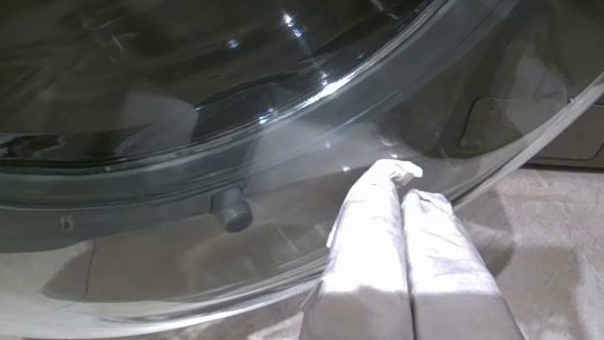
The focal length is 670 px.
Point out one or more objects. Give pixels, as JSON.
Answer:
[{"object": "open door", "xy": [192, 65]}]

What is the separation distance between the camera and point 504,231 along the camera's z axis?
0.775 metres

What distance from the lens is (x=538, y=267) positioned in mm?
752

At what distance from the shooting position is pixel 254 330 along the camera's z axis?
0.726 m

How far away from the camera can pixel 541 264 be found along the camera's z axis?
2.471 ft

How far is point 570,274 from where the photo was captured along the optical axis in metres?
0.746

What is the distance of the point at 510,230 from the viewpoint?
775 millimetres
